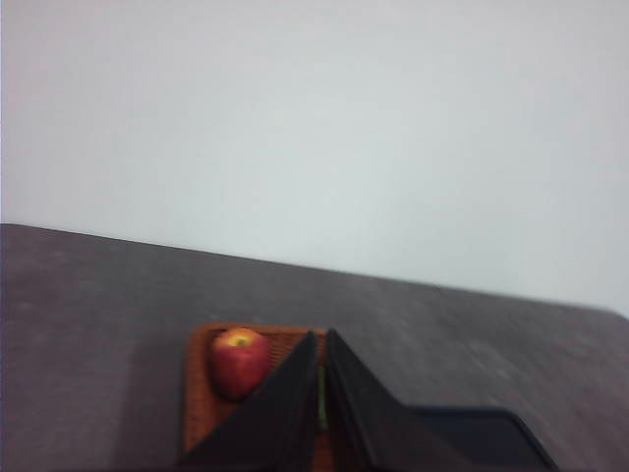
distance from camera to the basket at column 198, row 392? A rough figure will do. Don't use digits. Forty-four centimetres
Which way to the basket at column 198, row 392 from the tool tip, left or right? Left
